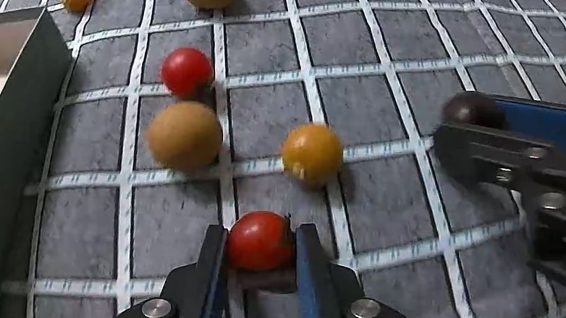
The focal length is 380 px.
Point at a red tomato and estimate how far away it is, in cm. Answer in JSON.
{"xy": [259, 241], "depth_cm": 11.3}
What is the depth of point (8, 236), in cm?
12.5
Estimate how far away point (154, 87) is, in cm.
16.6
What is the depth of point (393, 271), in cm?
12.1
